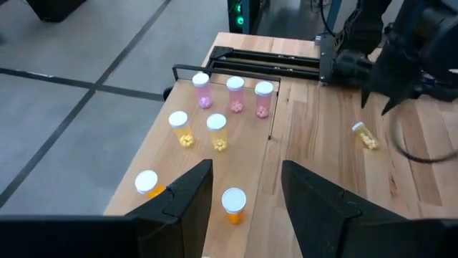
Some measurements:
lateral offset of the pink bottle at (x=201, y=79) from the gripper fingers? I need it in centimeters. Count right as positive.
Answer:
-5.8
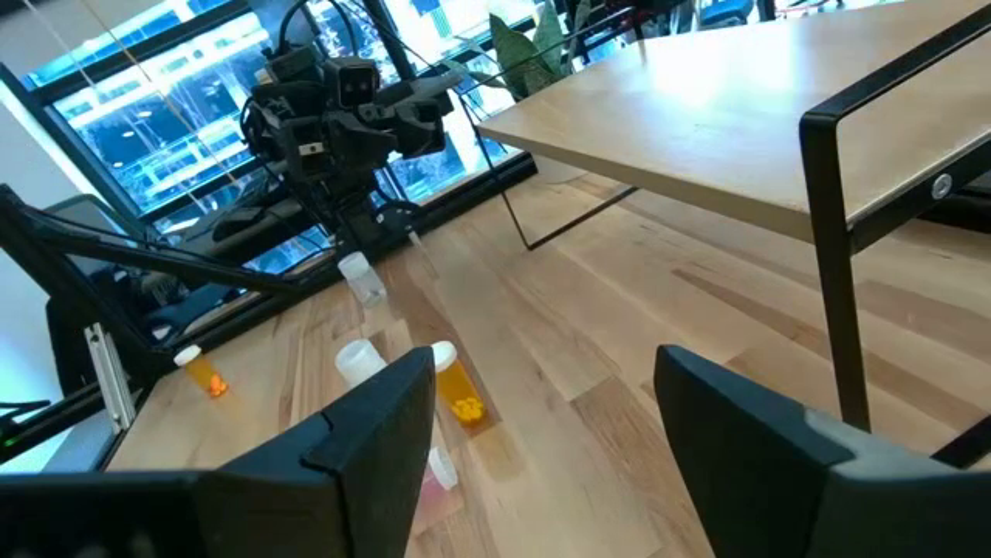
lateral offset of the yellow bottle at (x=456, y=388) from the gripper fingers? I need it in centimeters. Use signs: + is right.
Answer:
-4.5
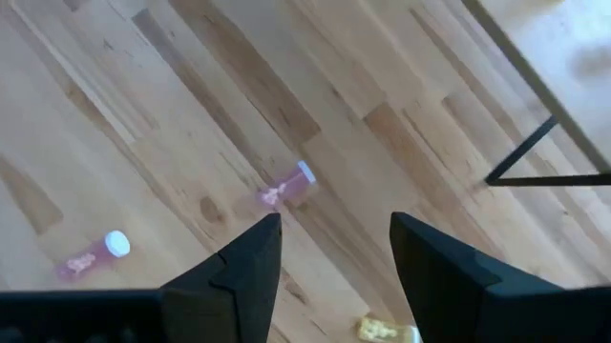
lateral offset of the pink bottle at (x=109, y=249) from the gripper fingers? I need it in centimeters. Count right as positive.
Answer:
-21.4
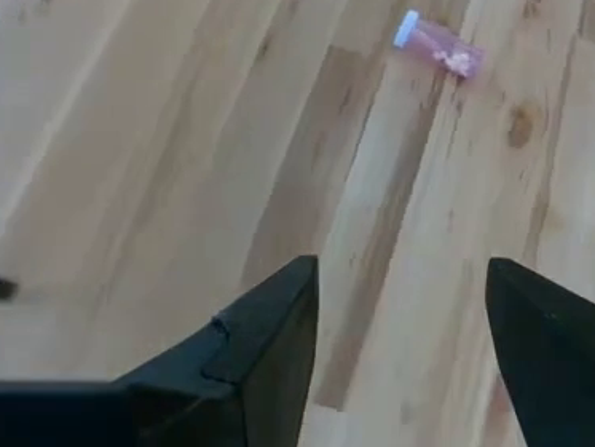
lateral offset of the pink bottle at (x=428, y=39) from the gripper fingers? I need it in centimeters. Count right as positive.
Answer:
+3.5
